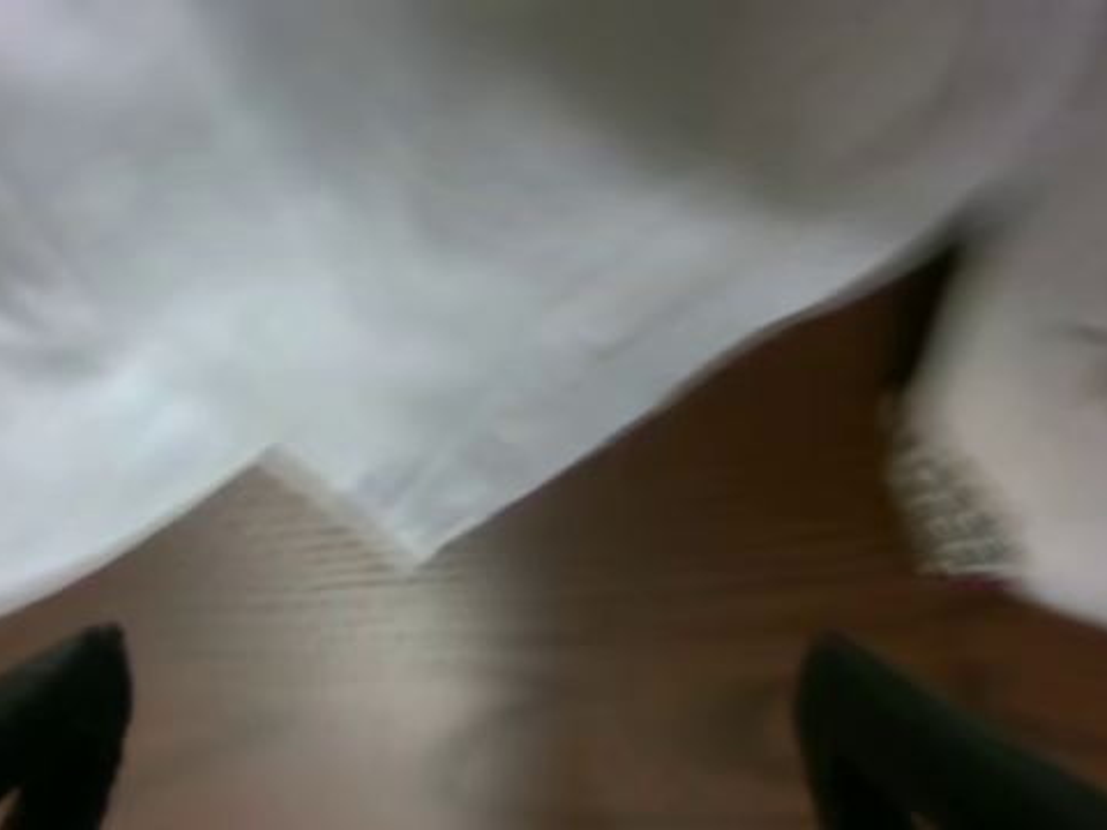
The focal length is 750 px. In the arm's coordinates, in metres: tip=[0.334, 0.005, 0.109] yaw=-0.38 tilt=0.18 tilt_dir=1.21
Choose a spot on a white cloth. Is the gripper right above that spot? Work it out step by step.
White cloth: pixel (162, 238)
Going straight down, the gripper lands at: (464, 428)
Gap right in the image: about -0.081 m
Gap up in the image: about 0.053 m
Image right, in the arm's axes = (cos(yaw), sin(yaw)) = (cos(-0.38), sin(-0.38)) = (0.929, -0.371)
Image up, in the arm's axes = (-sin(yaw), cos(yaw)) = (0.371, 0.929)
Move = gap right * image right + gap up * image up = -0.081 * (0.929, -0.371) + 0.053 * (0.371, 0.929) = (-0.056, 0.079) m
Goal = tip + move = (0.334, 0.005) + (-0.056, 0.079) = (0.278, 0.084) m
Distance to move = sqrt((-0.056)^2 + 0.079^2) = 0.097 m
Lined up (within 0.02 m)? 0.097 >= 0.02, so no
